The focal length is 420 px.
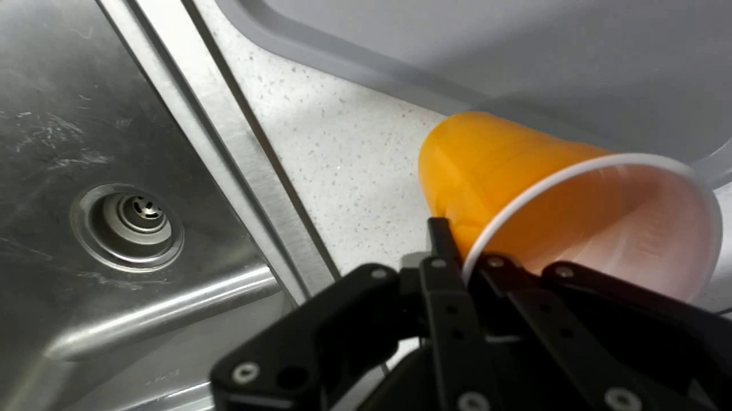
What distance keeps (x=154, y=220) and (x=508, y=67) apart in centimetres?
42.6

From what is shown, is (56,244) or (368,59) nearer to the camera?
(368,59)

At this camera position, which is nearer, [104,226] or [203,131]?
[203,131]

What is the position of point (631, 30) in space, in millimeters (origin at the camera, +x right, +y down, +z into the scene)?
(171, -112, 274)

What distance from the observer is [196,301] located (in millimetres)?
494

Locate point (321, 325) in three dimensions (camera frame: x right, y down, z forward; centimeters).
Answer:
(-1.1, 2.9, 9.8)

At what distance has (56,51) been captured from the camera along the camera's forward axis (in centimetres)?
36.9

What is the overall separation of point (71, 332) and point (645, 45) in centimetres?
65.4

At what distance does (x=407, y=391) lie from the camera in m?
0.08

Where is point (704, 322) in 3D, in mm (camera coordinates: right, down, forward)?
(78, 28, 97)

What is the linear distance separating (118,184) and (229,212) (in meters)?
0.12

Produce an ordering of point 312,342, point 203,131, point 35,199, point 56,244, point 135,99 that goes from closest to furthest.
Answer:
point 312,342 → point 203,131 → point 135,99 → point 35,199 → point 56,244

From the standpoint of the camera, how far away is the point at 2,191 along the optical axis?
430 millimetres

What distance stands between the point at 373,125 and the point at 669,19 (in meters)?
0.20

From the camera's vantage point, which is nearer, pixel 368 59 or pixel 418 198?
pixel 368 59

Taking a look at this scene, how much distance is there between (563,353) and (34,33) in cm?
46.5

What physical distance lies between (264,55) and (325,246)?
0.15 m

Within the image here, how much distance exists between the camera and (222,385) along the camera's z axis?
81 millimetres

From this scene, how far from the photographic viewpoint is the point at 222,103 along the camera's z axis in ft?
0.90

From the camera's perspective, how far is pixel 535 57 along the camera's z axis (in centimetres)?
27.8

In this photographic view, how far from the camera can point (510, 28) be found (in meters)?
0.27

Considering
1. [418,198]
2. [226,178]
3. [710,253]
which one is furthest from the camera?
[418,198]

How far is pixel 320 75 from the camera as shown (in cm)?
27.3
